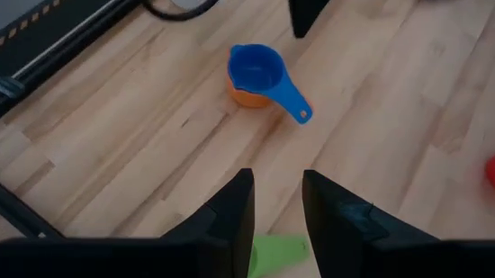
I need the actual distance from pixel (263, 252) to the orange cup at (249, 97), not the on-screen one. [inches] 8.2 in
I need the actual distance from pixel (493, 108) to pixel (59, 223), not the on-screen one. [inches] 27.3 in
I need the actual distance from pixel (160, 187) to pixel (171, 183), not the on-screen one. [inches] 0.6 in
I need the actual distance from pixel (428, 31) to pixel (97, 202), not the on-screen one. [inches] 24.8 in
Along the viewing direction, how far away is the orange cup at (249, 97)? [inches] 16.6 in
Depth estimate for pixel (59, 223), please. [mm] 369 mm
